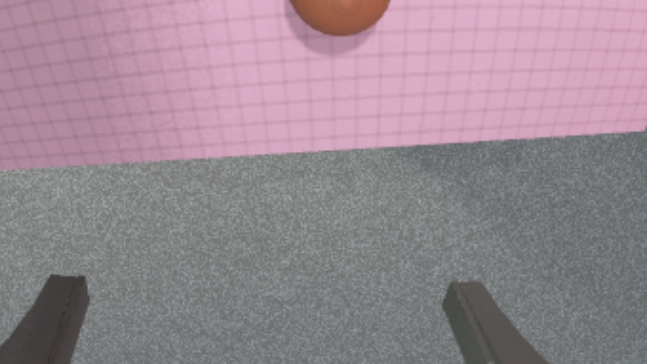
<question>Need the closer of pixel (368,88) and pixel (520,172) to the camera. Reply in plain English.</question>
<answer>Pixel (368,88) is the nearer one.</answer>
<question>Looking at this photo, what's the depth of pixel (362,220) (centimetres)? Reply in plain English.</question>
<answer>It's 182.8 cm away.</answer>
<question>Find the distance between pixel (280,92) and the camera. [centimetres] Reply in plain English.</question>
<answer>The camera is 37.1 cm from pixel (280,92).</answer>
